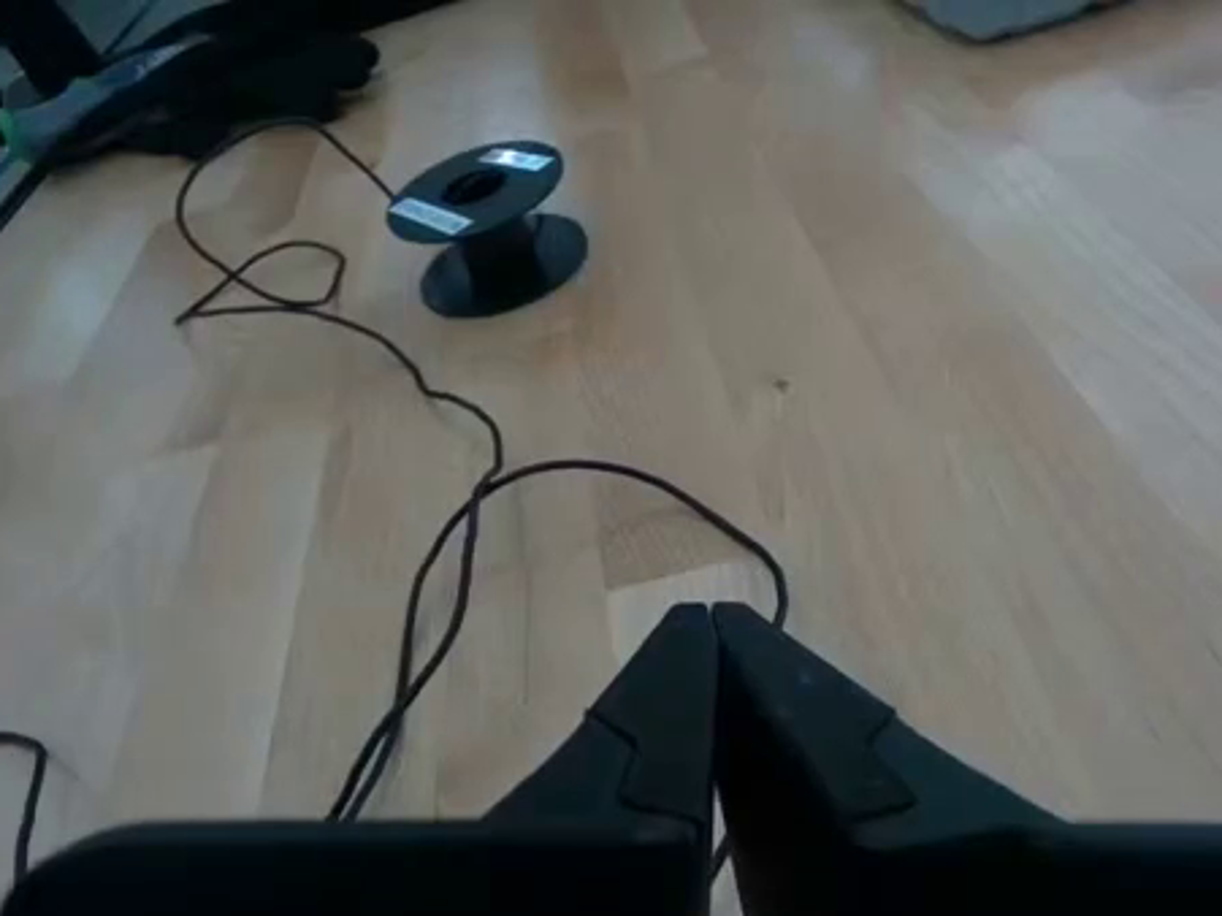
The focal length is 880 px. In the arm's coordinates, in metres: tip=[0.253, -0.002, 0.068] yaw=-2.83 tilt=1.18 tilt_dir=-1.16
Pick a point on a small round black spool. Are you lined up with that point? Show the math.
Small round black spool: pixel (516, 253)
Going straight down, the gripper lands at: (784, 895)
Error right in the picture: about -0.069 m
Error up in the picture: about 0.232 m
Picture right, in the arm's axes = (cos(yaw), sin(yaw)) = (cos(-2.83), sin(-2.83)) = (-0.952, -0.307)
Picture up, in the arm's axes = (-sin(yaw), cos(yaw)) = (0.307, -0.952)
Move = error right * picture right + error up * picture up = -0.069 * (-0.952, -0.307) + 0.232 * (0.307, -0.952) = (0.137, -0.200) m
New position = tip + move = (0.253, -0.002) + (0.137, -0.200) = (0.390, -0.202) m
Distance to move = sqrt(0.137^2 + (-0.200)^2) = 0.242 m
Lined up (within 0.02 m)? 0.242 >= 0.02, so no
